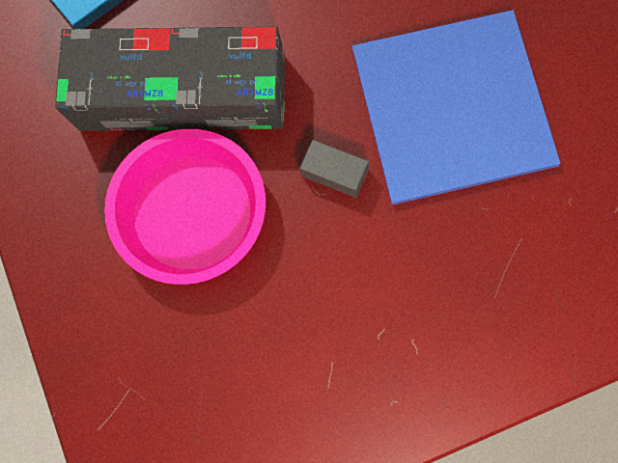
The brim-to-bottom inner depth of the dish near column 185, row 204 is 15 mm.
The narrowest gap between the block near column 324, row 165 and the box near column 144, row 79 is 19 mm.
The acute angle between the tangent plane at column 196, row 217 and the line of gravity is 90 degrees.
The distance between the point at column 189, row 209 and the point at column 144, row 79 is 68 mm.
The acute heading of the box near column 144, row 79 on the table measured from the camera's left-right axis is 0 degrees.
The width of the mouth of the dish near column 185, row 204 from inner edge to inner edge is 70 mm.
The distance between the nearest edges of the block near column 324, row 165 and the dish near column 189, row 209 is 20 mm.
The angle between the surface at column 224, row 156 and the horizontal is 70 degrees.
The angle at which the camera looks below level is 76 degrees.
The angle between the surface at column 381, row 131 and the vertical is 90 degrees.
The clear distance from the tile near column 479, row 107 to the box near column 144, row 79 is 36 mm.
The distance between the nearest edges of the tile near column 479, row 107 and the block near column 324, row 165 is 7 mm.
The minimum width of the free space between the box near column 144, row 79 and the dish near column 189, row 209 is 6 mm.
